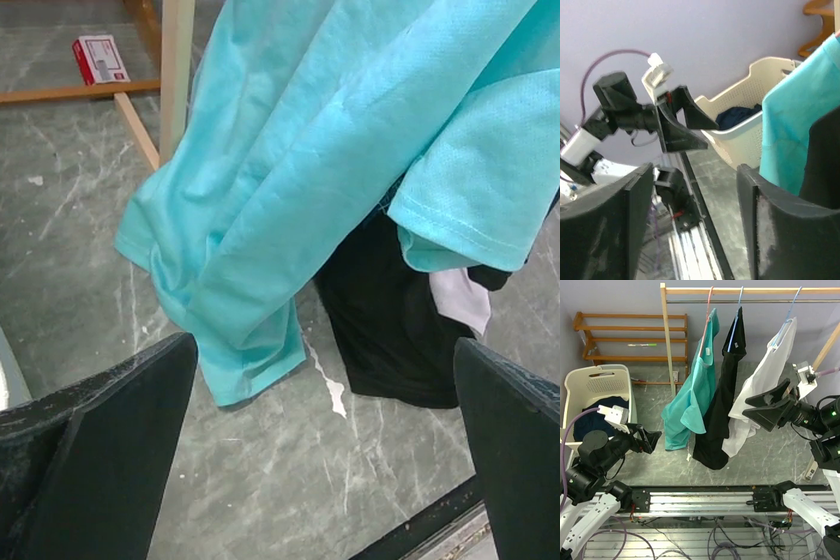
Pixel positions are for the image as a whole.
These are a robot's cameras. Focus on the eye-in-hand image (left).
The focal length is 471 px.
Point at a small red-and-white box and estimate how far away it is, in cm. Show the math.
Pixel: (101, 57)
Edge pixels: (79, 68), (117, 54)
Span in the image = √((117 − 79)² + (68 − 54)²) = 40 px
Physical span ≈ 4.5 cm
Depth = focal length × physical span ÷ span in the image = 471 × 4.5 ÷ 40 = 53.0 cm
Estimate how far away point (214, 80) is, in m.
0.395
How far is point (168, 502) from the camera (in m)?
0.361
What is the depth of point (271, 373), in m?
0.425
